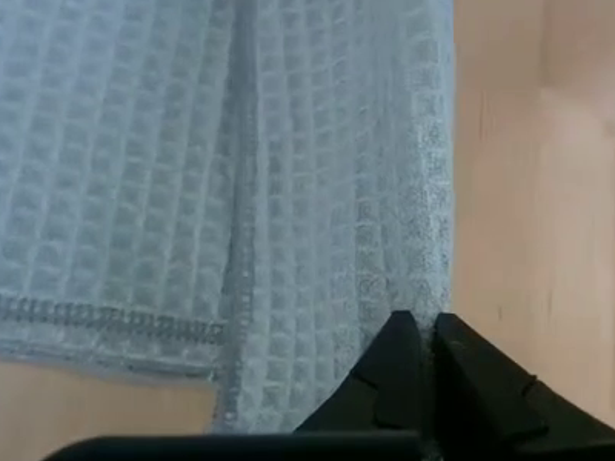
Comparing pixel (503, 175) with pixel (85, 66), the nearer to the camera is pixel (85, 66).
Pixel (85, 66) and pixel (185, 223) are 5.2 cm apart.
Comparing how far pixel (475, 34) and pixel (209, 329) are from the camera, the farther is pixel (475, 34).
